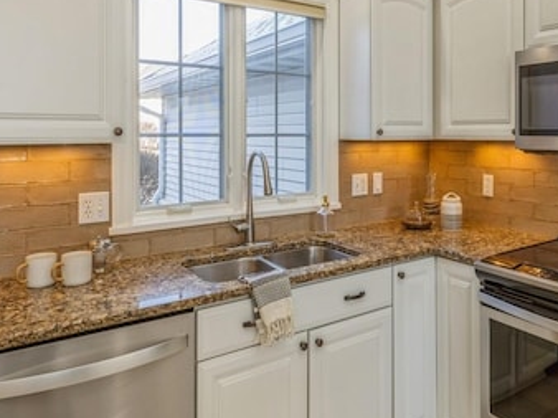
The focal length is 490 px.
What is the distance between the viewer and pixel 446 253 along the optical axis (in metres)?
2.17

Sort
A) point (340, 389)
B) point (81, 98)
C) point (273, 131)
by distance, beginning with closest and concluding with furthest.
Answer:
point (81, 98)
point (340, 389)
point (273, 131)

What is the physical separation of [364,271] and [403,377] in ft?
1.81

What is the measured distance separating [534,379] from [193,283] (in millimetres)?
1302

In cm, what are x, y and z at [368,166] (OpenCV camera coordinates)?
(52, -25, 275)

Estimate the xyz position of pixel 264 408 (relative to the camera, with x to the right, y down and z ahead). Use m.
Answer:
(-0.03, 0.69, 1.89)

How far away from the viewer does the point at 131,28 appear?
6.76 feet

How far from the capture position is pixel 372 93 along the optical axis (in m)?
2.35

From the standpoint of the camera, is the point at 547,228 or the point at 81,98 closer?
the point at 81,98

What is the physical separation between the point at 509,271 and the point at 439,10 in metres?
1.42

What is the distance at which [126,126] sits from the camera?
2.00 meters

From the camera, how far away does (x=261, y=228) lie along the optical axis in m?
2.47

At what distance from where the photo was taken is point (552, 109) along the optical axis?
6.22 ft

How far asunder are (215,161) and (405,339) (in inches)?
47.0

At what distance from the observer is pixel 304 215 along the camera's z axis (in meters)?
2.58

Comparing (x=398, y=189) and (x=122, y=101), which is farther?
(x=398, y=189)

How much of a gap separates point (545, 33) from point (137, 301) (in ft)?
6.31

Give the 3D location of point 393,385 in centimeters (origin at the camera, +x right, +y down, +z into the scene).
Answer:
(51, 75, 222)

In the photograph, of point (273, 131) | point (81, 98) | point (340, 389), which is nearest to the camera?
point (81, 98)

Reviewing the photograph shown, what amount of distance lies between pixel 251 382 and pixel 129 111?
115 cm

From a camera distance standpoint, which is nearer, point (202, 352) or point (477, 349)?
point (202, 352)

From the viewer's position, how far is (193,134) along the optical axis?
7.67ft

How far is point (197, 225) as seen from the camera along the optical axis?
2314mm
